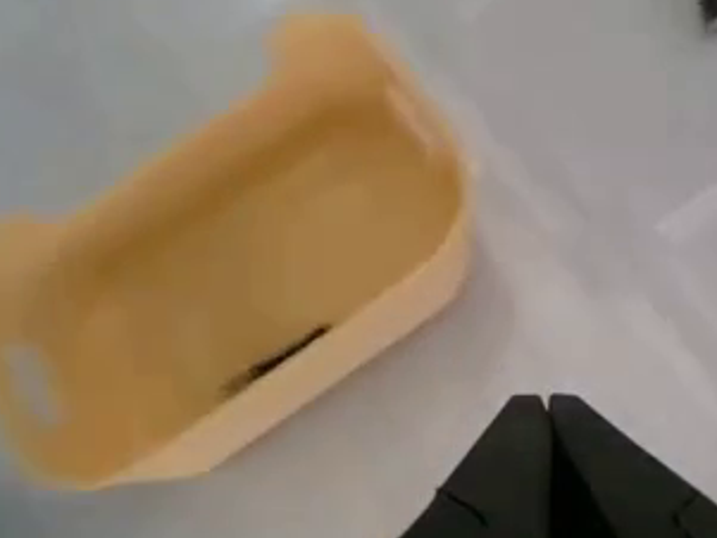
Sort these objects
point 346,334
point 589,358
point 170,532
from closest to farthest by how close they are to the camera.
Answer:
point 346,334 → point 589,358 → point 170,532

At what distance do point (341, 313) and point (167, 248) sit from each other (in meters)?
0.074

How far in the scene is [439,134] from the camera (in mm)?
233

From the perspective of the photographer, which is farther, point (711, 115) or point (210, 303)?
point (210, 303)

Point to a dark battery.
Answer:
[282, 358]

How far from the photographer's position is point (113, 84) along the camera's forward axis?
35.8cm

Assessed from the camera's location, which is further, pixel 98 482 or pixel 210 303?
pixel 210 303

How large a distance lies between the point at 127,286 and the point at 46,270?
3.1 cm

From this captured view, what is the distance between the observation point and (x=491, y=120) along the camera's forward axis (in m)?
0.294

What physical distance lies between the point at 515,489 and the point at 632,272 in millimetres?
200

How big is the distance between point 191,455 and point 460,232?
0.352ft

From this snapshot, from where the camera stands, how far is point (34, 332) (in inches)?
10.88

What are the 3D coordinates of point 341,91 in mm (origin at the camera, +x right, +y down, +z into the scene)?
(-5, -63, 282)

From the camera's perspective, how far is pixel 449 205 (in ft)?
0.890

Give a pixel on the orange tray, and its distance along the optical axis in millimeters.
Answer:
(203, 263), 304 millimeters

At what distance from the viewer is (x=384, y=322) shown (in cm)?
23.0

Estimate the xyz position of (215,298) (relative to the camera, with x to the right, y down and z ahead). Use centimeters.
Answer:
(-5.2, 1.1, 29.8)

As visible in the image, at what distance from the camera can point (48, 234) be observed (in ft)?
0.919

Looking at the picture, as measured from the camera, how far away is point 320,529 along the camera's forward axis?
258 millimetres
